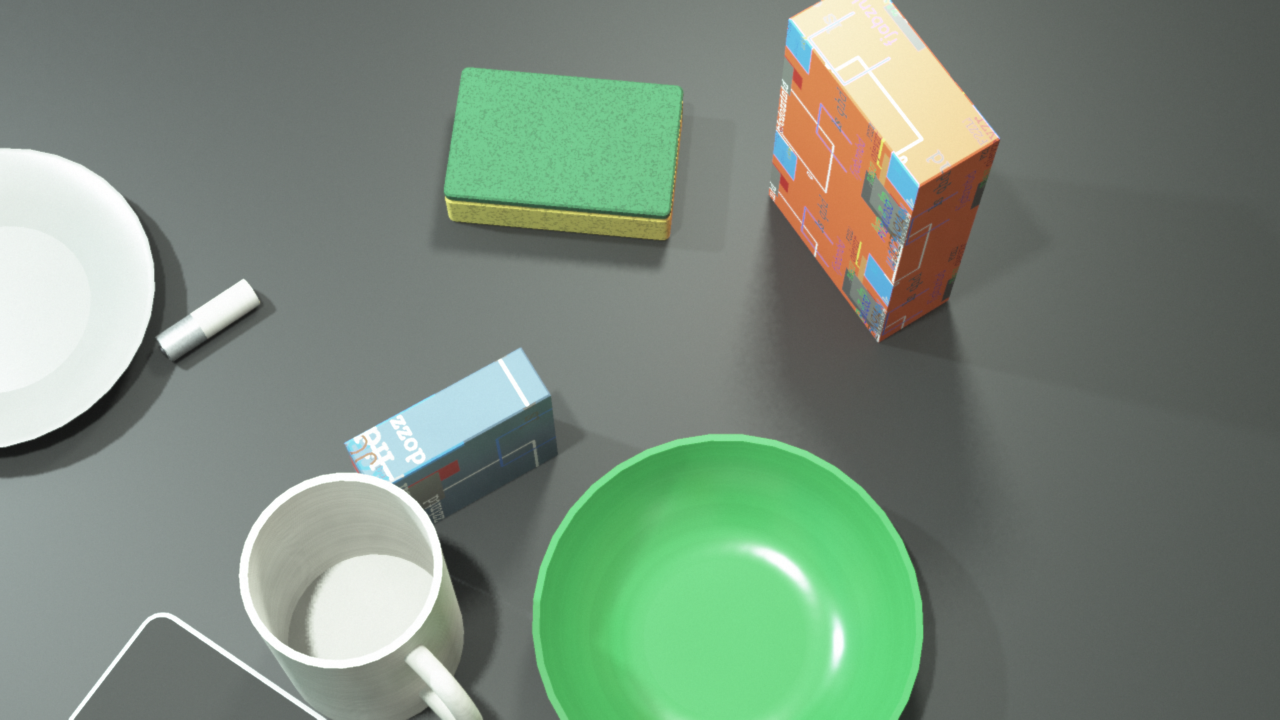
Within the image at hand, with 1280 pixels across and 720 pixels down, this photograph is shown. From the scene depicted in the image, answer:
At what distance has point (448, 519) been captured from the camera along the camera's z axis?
3.234 feet

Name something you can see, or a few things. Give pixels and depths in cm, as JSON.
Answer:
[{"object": "battery", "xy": [207, 320], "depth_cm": 100.9}]

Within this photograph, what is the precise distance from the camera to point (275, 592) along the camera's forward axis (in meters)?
0.924

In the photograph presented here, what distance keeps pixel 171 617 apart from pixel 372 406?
0.134m

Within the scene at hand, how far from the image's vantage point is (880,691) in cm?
92.9

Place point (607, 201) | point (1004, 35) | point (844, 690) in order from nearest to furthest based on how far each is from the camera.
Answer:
point (844, 690) → point (607, 201) → point (1004, 35)

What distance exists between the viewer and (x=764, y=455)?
0.961 meters

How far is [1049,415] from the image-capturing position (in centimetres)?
100.3

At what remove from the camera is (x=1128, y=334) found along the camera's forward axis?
101.9 cm

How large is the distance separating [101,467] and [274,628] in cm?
13.6

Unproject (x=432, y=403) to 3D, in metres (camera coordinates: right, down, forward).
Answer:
(-0.090, 0.019, 0.923)

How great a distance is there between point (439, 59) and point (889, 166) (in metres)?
0.291

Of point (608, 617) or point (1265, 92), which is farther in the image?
point (1265, 92)

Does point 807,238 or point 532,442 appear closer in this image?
point 532,442

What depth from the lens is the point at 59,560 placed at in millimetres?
979

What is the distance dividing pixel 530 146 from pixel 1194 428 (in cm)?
34.0

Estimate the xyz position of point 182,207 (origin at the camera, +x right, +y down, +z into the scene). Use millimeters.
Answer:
(-224, -75, 1046)

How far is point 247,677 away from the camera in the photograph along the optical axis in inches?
37.40
